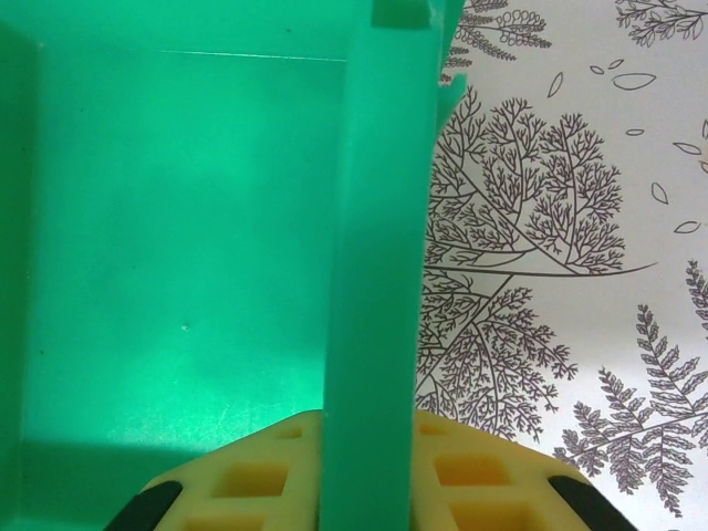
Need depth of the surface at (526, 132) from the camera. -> Approximately 0.121 m
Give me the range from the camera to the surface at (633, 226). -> Approximately 0.120 m
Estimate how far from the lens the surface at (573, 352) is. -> Approximately 0.123 m
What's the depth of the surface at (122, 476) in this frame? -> Approximately 0.130 m
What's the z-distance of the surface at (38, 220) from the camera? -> Approximately 0.126 m
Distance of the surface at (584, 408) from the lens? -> Approximately 0.123 m
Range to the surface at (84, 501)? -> Approximately 0.131 m
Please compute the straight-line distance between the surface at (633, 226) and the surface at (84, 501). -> Approximately 0.182 m
